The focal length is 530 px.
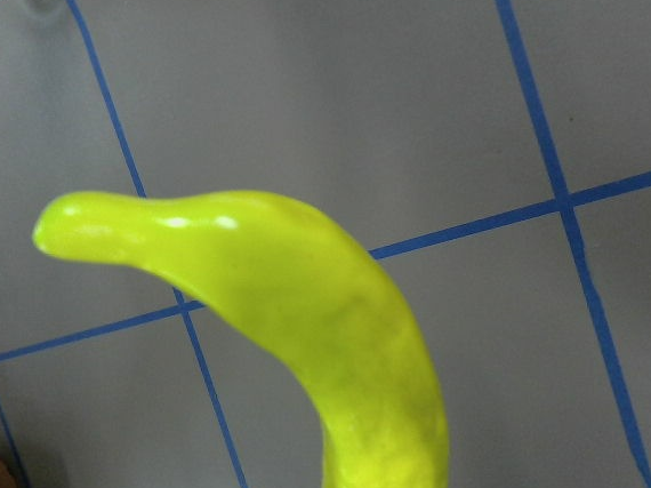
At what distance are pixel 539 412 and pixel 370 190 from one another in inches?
9.08

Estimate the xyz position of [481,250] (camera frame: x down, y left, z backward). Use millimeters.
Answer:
(6, -126, -423)

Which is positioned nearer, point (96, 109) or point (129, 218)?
point (129, 218)

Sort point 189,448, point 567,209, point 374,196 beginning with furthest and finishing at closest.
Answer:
1. point 189,448
2. point 374,196
3. point 567,209

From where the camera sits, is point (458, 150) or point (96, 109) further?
point (96, 109)

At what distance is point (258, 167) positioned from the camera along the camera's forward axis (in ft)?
1.644

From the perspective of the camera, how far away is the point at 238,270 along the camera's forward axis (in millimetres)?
114

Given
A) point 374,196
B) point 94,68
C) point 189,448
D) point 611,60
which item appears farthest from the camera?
point 189,448

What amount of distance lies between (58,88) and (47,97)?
0.86 inches

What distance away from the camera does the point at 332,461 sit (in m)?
0.141

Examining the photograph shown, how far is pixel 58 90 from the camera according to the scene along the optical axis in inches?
23.54

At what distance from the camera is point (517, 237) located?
0.409 m

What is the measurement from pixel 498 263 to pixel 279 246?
1.119ft

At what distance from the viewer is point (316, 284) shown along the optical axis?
0.376ft

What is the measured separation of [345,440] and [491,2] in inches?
14.18

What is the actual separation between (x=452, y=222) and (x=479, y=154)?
0.058 metres

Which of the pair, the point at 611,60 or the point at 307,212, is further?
the point at 611,60

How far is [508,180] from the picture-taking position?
40.4 centimetres

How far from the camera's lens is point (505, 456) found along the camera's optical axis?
1.463 ft

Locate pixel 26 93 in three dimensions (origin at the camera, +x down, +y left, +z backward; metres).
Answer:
(-0.175, 0.347, -0.620)

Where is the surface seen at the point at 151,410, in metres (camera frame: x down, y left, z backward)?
(0.197, 0.206, -0.628)

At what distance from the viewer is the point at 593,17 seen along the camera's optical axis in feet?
1.181

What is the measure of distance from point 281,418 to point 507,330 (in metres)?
0.252
